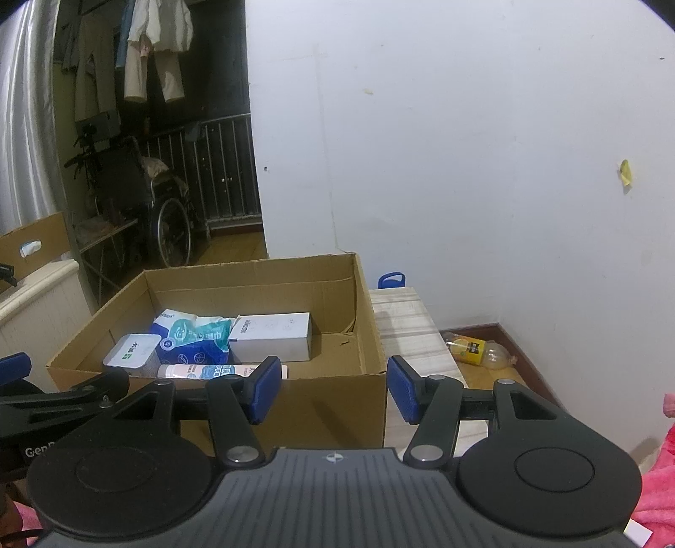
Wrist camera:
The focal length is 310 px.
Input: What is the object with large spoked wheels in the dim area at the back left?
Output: It is a wheelchair.
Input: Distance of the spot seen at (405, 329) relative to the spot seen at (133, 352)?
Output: 33.5cm
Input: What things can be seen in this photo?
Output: An open cardboard box holding a blue packet, a white box, a tube and a white container, along with a plastic bottle, a wheelchair, hanging clothes, a railing, a silvery curtain and a gripper.
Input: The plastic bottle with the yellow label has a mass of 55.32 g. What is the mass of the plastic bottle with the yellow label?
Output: 55.32 g
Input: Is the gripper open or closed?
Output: Open
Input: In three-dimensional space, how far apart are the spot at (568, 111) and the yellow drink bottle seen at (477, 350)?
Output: 73.7cm
